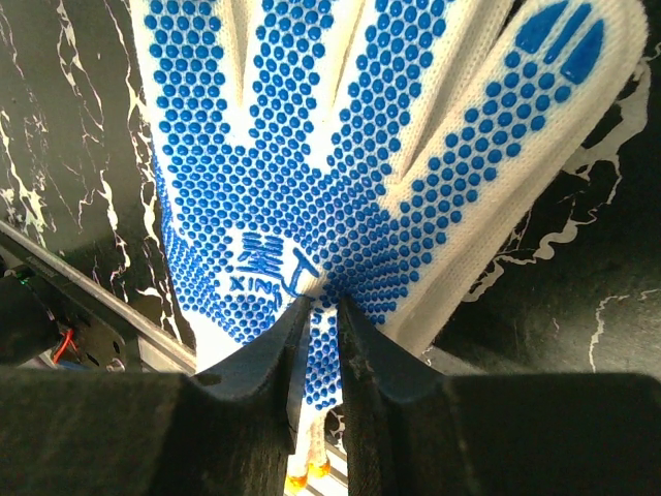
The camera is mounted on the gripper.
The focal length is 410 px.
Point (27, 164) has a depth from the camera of 10.0 inches.
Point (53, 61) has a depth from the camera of 7.6 inches.
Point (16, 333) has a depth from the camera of 10.7 inches.
